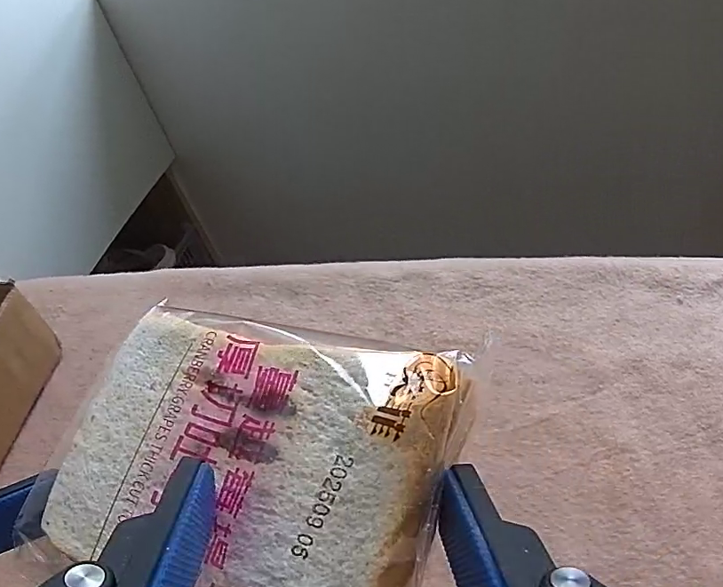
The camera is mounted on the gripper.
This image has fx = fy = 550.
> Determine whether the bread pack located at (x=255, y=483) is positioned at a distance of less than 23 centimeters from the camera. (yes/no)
yes
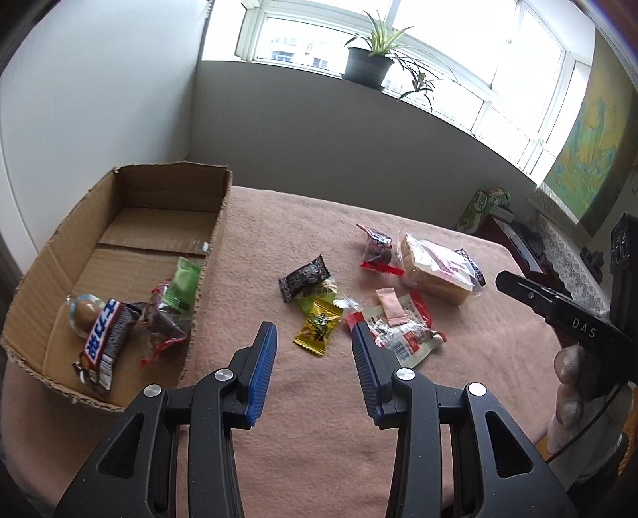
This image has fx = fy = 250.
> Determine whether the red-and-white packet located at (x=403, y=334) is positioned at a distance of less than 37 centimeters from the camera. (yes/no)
yes
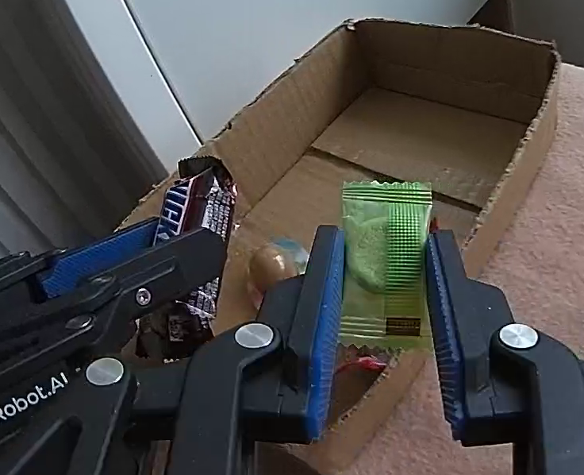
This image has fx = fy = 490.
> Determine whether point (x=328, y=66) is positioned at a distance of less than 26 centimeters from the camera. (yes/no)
no
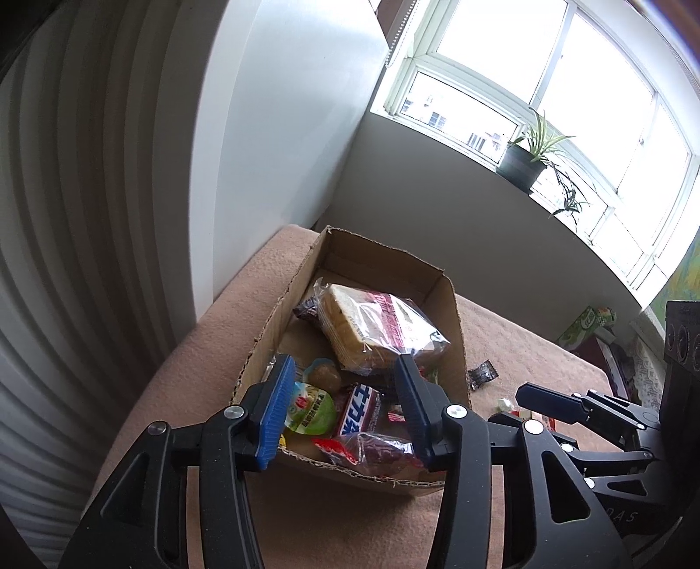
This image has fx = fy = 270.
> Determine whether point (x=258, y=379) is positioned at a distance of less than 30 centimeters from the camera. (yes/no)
yes
